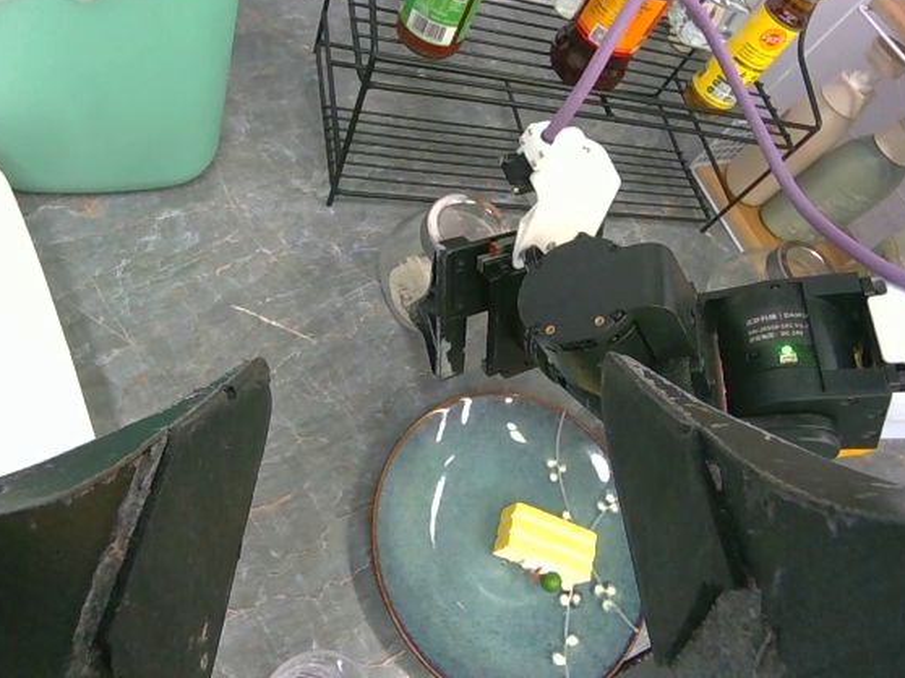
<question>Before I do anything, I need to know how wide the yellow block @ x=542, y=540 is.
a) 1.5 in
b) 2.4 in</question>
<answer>a)</answer>
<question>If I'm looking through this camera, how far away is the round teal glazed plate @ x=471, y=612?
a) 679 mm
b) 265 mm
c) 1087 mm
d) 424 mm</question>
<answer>d)</answer>
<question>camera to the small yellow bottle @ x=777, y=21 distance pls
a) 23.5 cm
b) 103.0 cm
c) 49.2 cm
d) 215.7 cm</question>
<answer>c)</answer>
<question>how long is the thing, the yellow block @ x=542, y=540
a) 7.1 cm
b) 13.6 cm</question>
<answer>a)</answer>
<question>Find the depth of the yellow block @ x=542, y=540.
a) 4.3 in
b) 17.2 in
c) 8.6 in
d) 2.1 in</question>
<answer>b)</answer>
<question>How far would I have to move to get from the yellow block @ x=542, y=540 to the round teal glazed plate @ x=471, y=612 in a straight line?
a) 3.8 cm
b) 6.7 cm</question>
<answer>b)</answer>
